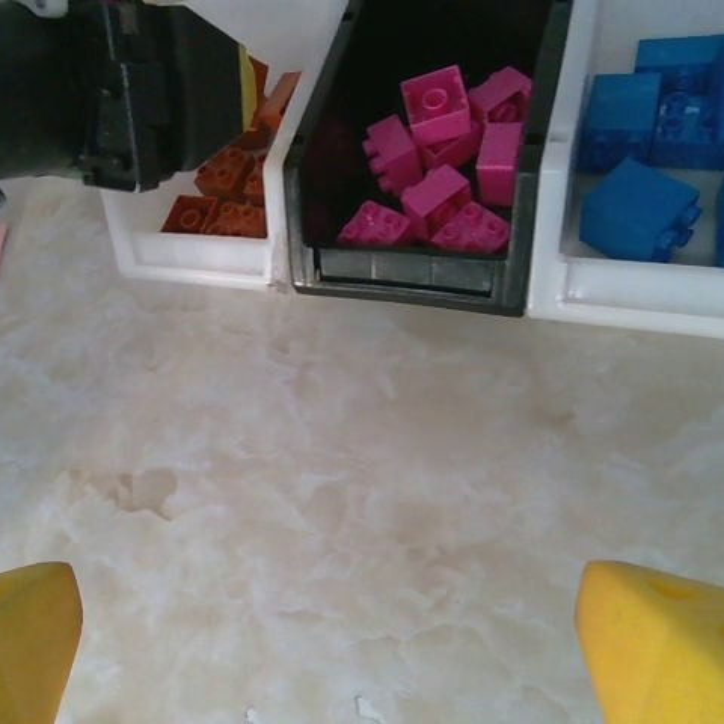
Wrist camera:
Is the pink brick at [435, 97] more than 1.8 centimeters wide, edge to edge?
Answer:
Yes
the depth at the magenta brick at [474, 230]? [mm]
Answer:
307 millimeters
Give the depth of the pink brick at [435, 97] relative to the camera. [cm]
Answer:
32.6 centimeters
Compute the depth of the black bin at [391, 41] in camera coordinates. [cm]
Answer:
35.3 centimeters
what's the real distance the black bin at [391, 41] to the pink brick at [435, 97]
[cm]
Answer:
5.8 centimeters
